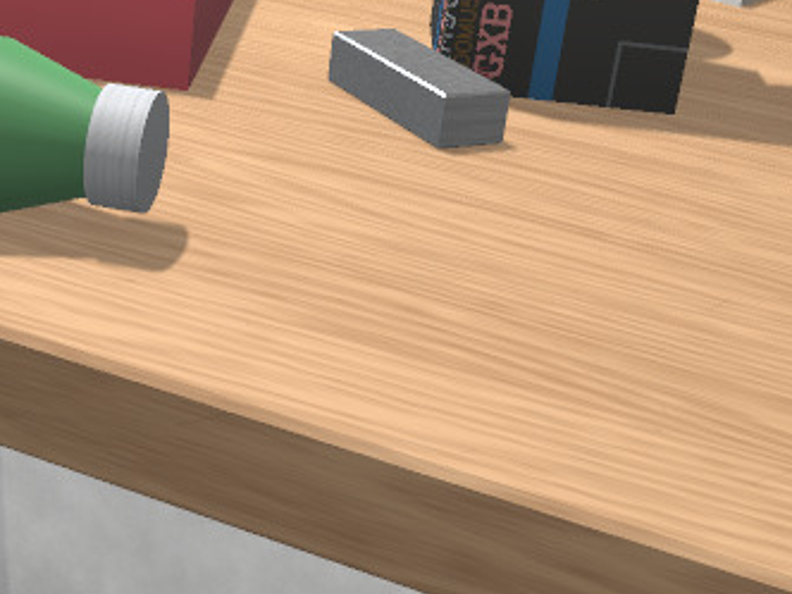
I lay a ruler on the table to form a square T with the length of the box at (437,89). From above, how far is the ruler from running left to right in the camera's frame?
35°.
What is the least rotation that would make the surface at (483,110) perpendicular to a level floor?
0°.
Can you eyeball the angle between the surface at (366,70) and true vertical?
1°.
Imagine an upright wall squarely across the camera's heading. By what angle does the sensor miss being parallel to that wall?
24°.
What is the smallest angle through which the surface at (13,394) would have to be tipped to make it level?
90°.
